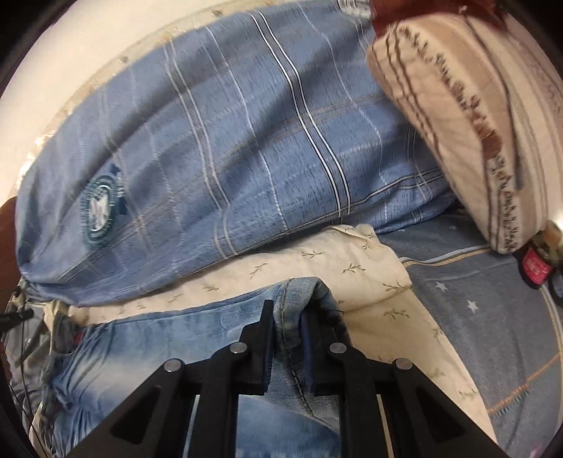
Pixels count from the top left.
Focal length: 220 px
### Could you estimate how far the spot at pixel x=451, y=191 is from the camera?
28.8 centimetres.

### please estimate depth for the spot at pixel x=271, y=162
27.8 centimetres.

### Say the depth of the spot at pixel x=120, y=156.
26.6 centimetres.

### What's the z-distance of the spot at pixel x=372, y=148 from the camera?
24.6 centimetres.

